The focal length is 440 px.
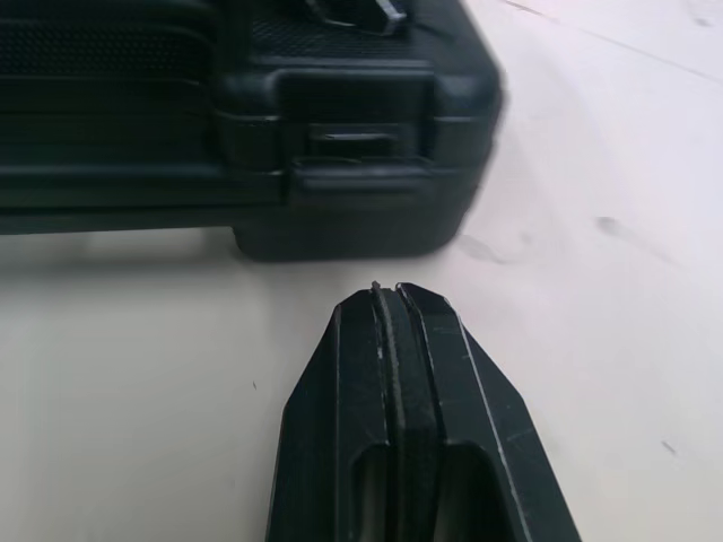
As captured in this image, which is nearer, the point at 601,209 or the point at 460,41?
the point at 460,41

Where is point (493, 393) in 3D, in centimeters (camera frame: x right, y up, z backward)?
(1.9, -1.7, -6.3)

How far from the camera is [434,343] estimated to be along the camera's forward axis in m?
0.068

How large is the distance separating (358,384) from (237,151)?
2.49 inches

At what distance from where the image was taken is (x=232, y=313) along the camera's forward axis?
11.8cm

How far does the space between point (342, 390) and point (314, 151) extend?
0.202 ft

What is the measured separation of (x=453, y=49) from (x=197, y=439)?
10.8 cm

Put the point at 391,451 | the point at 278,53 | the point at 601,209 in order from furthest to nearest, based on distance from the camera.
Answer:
the point at 601,209, the point at 278,53, the point at 391,451

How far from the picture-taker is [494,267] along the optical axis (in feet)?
0.447

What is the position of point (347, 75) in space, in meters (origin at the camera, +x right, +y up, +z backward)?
(-0.003, 0.042, -0.094)

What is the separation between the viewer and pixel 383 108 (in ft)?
0.327

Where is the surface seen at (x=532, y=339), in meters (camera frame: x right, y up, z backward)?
(0.047, -0.018, -0.121)

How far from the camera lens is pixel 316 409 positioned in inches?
2.39

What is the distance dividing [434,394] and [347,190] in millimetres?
61

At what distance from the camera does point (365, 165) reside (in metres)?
0.107

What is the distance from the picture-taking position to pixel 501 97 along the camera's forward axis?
10.8 centimetres

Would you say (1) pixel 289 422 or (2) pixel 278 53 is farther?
(2) pixel 278 53

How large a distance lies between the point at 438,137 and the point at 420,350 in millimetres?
59

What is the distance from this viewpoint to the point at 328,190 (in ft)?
0.350

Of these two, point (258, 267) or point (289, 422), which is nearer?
point (289, 422)

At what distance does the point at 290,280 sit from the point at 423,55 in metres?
0.066

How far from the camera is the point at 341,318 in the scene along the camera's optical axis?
0.073m

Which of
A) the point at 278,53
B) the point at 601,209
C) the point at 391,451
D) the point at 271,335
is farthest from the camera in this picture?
the point at 601,209
